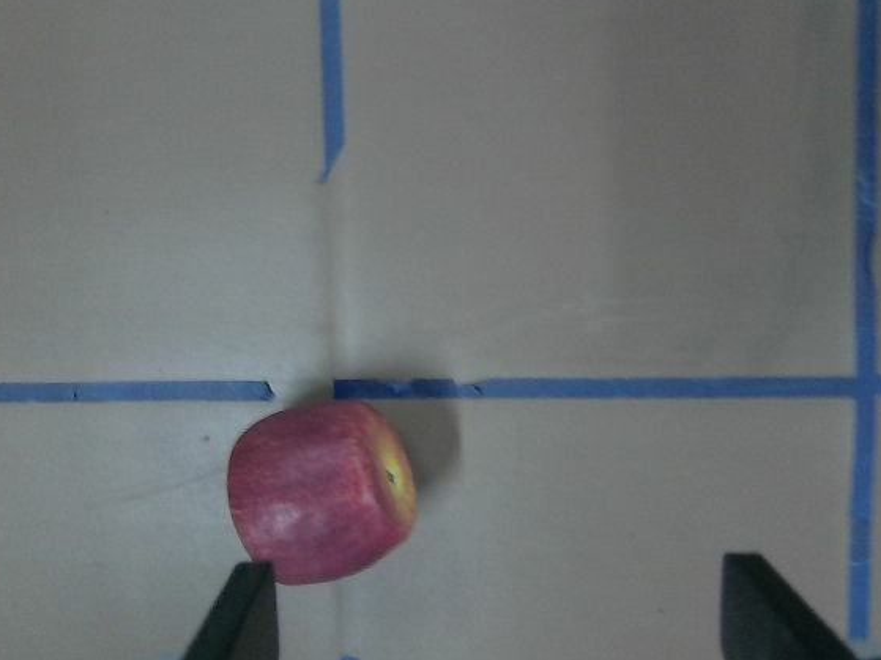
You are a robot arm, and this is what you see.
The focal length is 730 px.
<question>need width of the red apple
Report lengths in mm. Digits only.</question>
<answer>77</answer>
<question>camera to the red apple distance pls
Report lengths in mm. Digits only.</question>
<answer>303</answer>
